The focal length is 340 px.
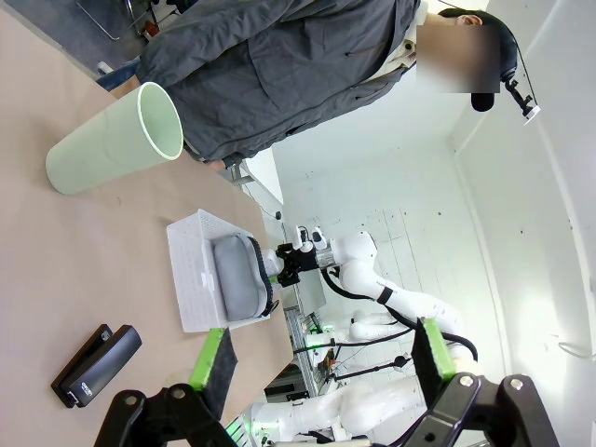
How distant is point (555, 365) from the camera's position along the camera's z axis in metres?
2.020

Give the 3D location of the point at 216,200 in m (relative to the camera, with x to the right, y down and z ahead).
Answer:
(-0.210, -0.072, 0.844)

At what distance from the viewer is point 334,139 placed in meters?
3.411

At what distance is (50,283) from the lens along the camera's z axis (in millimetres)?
290

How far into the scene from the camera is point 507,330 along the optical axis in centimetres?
294.2

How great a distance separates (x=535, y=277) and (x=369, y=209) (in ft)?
6.324

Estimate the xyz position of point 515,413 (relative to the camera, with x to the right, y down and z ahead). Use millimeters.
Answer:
(61, 52, 71)

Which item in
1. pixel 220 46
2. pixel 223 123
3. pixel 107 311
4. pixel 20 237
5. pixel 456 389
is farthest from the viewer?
pixel 223 123

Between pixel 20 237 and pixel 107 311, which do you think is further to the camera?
pixel 107 311

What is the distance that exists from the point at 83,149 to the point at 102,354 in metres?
0.213

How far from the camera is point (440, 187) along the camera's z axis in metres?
3.549

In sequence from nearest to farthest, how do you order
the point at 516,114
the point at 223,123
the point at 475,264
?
the point at 223,123 < the point at 516,114 < the point at 475,264

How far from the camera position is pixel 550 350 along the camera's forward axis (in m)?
2.093

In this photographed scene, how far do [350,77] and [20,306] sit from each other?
2.348 feet

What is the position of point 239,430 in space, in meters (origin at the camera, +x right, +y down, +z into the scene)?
(-0.171, 0.586, 0.850)

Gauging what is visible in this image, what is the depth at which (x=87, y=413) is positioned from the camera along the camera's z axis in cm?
27.7

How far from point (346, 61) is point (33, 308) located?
689mm

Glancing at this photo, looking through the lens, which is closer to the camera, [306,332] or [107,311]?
[107,311]

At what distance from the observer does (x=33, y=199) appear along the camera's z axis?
289 mm

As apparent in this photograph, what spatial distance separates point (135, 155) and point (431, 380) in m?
0.314

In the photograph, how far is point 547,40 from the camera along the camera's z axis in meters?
1.430

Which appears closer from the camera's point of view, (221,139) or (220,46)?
(220,46)

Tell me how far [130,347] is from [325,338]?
6.343ft
